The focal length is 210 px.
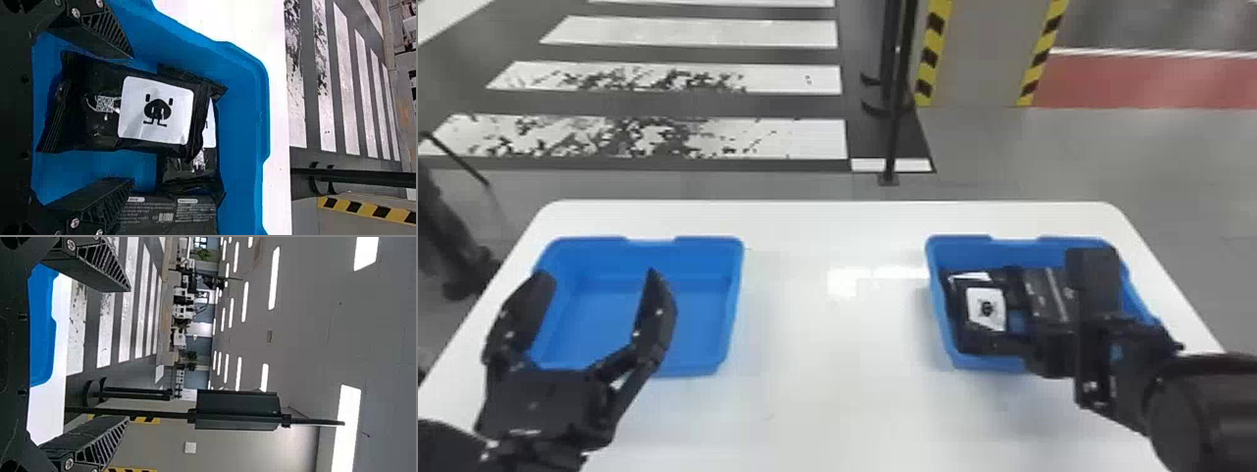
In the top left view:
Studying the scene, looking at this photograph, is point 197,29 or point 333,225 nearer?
point 197,29

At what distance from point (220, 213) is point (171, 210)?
0.085m

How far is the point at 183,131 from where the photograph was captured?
206mm

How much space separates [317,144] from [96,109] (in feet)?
7.672

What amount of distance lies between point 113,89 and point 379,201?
234.3 cm

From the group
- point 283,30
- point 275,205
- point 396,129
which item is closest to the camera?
point 275,205

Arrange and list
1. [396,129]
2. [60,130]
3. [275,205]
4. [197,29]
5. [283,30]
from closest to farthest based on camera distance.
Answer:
1. [60,130]
2. [197,29]
3. [275,205]
4. [283,30]
5. [396,129]

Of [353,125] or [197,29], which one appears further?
[353,125]

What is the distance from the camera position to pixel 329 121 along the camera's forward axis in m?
2.460

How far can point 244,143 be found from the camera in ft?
0.852

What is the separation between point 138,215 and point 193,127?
9.3 cm

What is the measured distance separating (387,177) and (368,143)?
106.87 inches

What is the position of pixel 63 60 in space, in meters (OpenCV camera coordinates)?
(-0.124, -0.048, 0.178)

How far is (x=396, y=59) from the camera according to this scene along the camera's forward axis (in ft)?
17.191

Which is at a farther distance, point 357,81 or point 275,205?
point 357,81

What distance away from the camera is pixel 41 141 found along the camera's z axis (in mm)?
166

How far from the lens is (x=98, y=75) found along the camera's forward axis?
175 mm

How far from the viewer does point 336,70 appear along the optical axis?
2.822 metres

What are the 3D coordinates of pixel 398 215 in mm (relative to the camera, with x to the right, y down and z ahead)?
(1383, 730, 1568)

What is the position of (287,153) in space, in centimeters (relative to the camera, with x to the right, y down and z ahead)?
(14.9, 7.1, 41.0)

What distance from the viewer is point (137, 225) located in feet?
0.584

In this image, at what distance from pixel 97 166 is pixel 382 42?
6.534 metres

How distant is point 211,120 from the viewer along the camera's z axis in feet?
0.872
